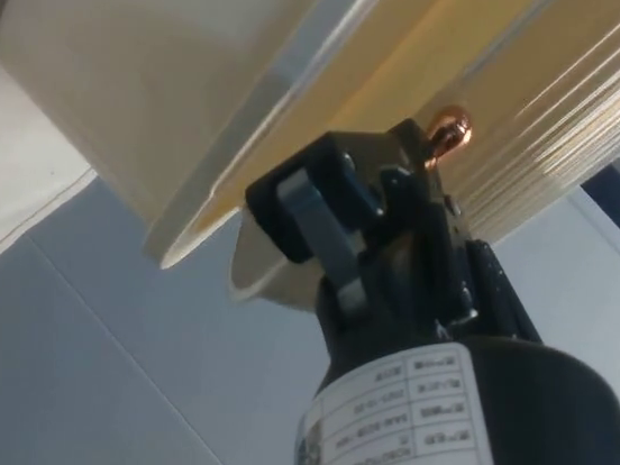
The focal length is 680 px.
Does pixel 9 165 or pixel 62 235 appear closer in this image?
pixel 9 165

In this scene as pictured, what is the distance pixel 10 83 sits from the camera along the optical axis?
413 millimetres

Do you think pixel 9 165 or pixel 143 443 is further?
pixel 143 443

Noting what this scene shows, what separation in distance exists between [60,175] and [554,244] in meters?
1.058

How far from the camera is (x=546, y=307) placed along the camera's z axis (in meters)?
1.376

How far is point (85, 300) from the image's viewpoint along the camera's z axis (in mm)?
1496

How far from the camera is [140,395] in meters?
1.497

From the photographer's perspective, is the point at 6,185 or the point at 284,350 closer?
the point at 6,185

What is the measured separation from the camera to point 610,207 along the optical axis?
4.583 ft

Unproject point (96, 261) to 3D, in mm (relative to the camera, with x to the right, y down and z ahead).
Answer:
(-465, 62, 1490)

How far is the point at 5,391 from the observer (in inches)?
59.54

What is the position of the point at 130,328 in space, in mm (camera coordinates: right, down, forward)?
(-391, 210, 1492)

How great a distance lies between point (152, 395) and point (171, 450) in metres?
0.128

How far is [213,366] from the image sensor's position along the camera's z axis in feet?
4.873

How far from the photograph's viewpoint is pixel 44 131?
48.8 cm

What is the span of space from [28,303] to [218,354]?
16.90 inches

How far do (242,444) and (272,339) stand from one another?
9.45 inches
